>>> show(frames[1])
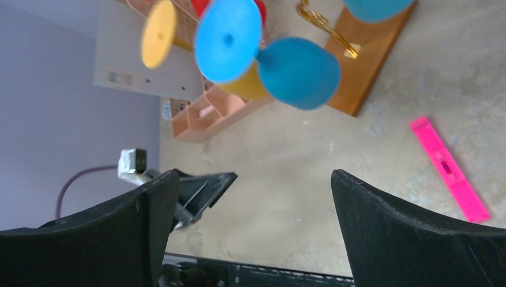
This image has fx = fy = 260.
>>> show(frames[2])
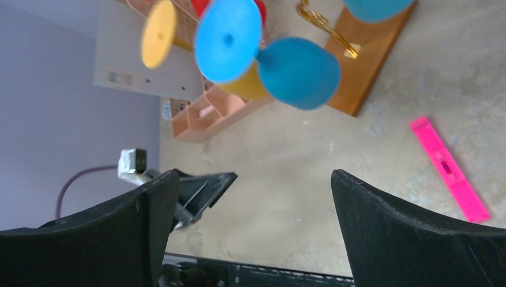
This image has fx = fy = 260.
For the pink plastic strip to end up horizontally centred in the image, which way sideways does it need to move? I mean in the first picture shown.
left
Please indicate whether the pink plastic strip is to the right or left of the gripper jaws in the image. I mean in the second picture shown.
right
